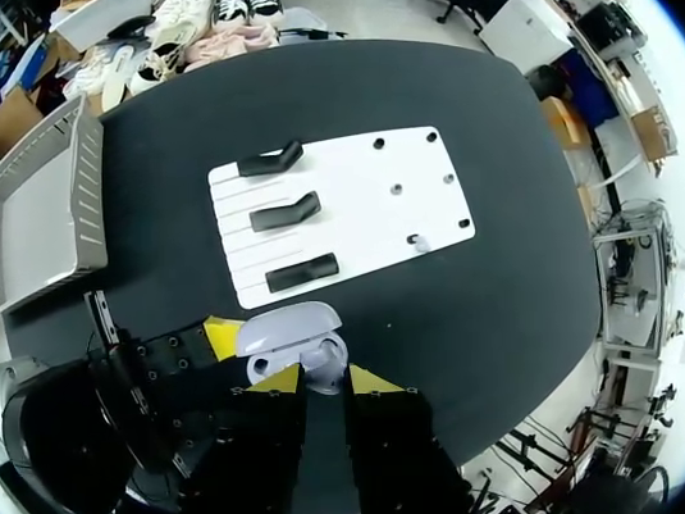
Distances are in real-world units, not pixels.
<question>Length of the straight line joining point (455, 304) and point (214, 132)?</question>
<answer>They're about 369 mm apart.</answer>
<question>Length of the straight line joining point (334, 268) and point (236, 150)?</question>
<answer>They're about 182 mm apart.</answer>
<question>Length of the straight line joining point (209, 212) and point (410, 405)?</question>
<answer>They're about 275 mm apart.</answer>
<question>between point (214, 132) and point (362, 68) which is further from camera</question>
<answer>Point (362, 68), by depth.</answer>
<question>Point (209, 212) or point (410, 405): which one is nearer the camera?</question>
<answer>Looks like point (410, 405).</answer>
